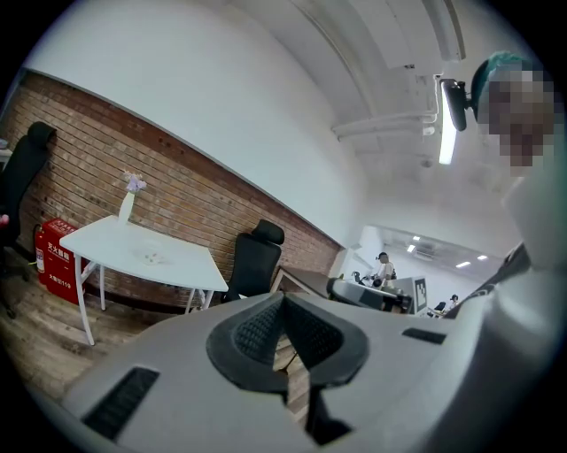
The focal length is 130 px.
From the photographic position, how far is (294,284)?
6.426 feet

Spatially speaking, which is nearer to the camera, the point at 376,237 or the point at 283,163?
the point at 283,163

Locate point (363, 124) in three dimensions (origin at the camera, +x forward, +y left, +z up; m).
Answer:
(1.420, -1.100, 1.414)

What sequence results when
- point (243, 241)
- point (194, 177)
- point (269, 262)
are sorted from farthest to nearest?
point (269, 262) > point (243, 241) > point (194, 177)

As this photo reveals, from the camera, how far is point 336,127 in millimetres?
1658

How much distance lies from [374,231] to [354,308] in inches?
199.14

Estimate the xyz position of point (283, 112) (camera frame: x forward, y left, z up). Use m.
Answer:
(1.131, 0.009, 1.169)

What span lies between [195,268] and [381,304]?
85.9cm

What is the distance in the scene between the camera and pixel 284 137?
1216 mm

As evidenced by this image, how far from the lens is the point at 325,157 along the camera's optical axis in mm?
1707

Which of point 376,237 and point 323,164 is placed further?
point 376,237

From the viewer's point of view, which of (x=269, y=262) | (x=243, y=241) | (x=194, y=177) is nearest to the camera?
(x=194, y=177)

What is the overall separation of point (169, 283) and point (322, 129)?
2195 mm

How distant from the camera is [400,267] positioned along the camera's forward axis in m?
4.495

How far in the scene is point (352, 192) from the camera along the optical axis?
8.005ft

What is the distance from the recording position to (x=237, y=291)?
114.1cm

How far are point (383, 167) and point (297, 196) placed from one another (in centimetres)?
232.3

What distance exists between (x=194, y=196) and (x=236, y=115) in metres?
0.747

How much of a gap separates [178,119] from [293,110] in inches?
45.26

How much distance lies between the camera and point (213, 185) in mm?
1035

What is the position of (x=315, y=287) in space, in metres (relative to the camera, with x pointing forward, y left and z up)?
(1.426, -0.363, -0.696)

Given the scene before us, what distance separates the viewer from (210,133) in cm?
79.2

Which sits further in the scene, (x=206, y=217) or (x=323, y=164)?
(x=323, y=164)
